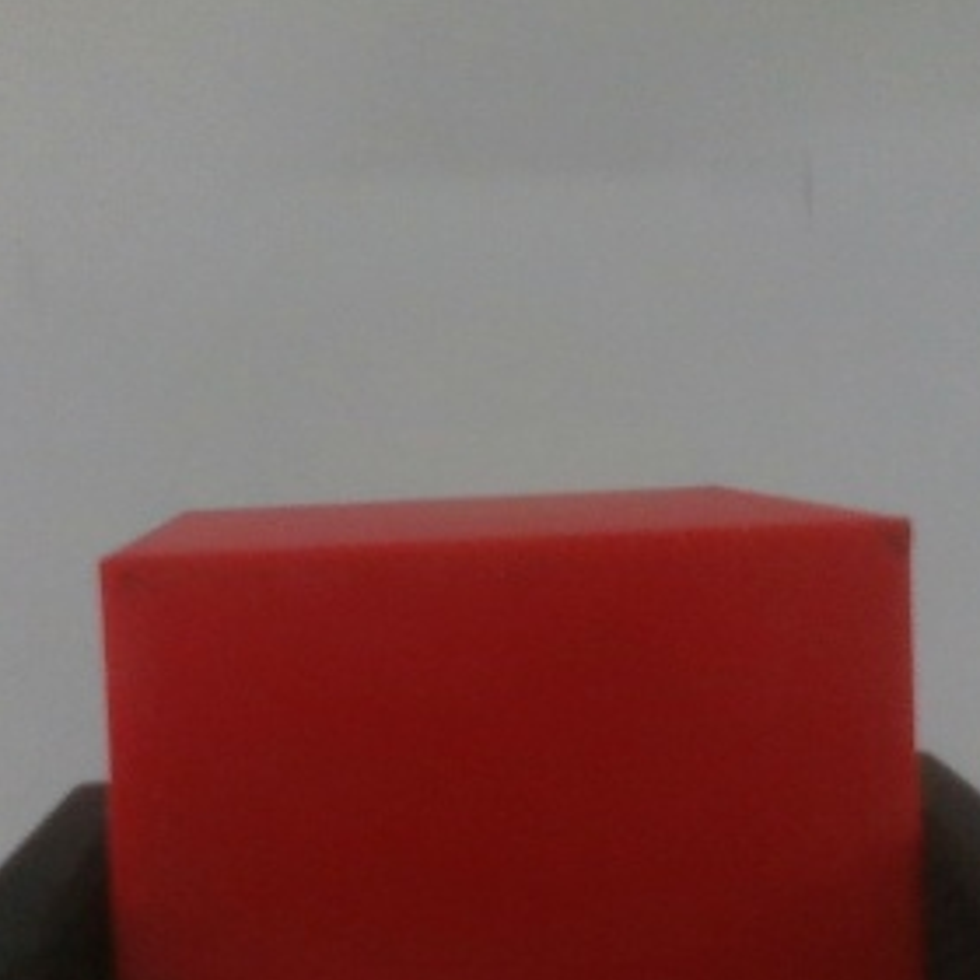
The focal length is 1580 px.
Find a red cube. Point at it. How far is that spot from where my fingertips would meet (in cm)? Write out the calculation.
Where the fingertips would meet: pixel (539, 878), depth ≈ 11.9 cm
Red cube: pixel (516, 722), depth ≈ 10.2 cm
Forward = object depth - fingertip depth = 10.2 - 11.9 = -1.7 cm
Right of the fingertips ≈ -0.2 cm
Down from the fingertips ≈ -1.4 cm
Distance = sqrt(forward^2 + right^2 + down^2) = sqrt((-1.7)^2 + (-0.2)^2 + (-1.4)^2) = 2.2 cm
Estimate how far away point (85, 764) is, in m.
0.24
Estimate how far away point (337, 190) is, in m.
0.24
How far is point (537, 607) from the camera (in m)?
0.10
